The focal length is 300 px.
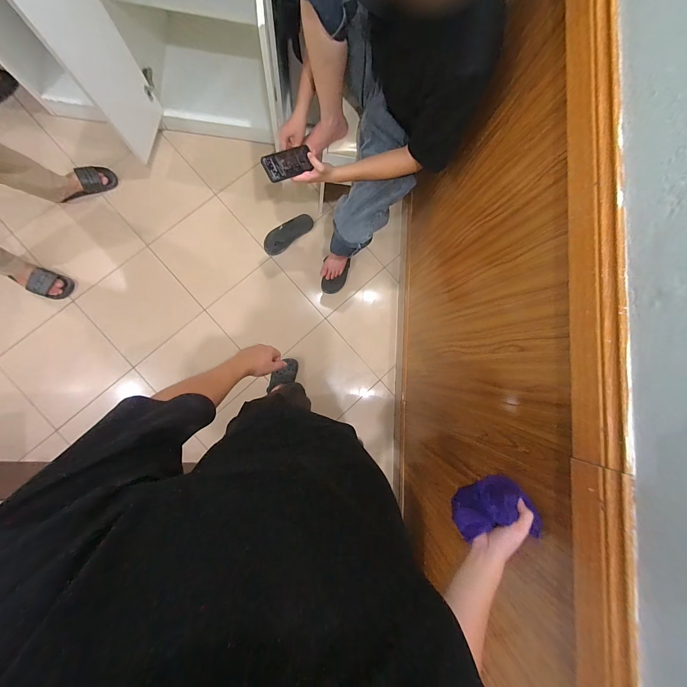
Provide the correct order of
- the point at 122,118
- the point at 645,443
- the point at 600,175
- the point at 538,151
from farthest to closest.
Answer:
the point at 122,118
the point at 538,151
the point at 600,175
the point at 645,443

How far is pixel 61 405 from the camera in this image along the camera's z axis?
1213mm

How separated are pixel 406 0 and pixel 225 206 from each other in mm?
1026

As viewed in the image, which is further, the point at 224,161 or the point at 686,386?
the point at 224,161

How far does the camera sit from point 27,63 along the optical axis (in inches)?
42.45

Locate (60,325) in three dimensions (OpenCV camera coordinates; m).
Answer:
(-1.192, -0.076, 1.254)

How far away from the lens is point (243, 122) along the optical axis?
129.6 centimetres

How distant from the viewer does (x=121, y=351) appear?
50.29 inches

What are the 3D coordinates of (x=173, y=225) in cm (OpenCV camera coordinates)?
(-77.0, -53.3, 135.1)

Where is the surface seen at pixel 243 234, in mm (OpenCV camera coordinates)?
(-458, -501, 1371)

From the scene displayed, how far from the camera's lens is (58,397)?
4.020 ft

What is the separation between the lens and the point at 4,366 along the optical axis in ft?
3.908

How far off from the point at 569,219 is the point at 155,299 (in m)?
1.446

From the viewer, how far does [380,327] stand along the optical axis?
55.70 inches

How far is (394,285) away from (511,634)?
3.965 ft

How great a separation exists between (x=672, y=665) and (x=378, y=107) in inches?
46.46

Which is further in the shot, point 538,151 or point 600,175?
point 538,151

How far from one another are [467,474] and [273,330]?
3.145 feet

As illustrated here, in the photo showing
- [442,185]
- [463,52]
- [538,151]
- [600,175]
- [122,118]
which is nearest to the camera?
[600,175]

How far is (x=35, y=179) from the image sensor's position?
43.32 inches

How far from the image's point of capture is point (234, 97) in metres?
1.249

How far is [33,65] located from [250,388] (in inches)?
56.50

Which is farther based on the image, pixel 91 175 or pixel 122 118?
pixel 91 175
